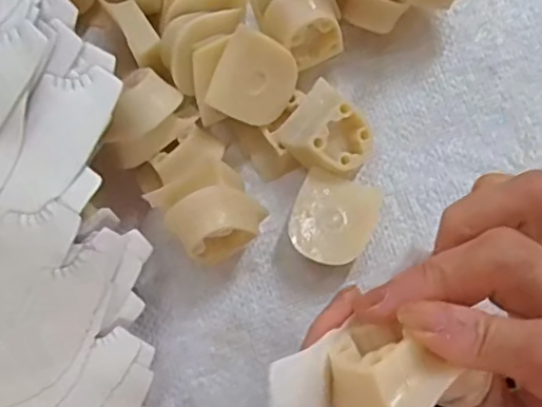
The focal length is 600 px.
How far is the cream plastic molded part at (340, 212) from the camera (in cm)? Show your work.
Opposite edges: (356, 179), (322, 265)
Real span ≈ 4.6 cm
Span in the image = √((356 - 322)² + (265 - 179)²) = 92 px
Distance from the camera = focal length × real span / span in the image = 600 × 4.6 / 92 = 30.0 cm
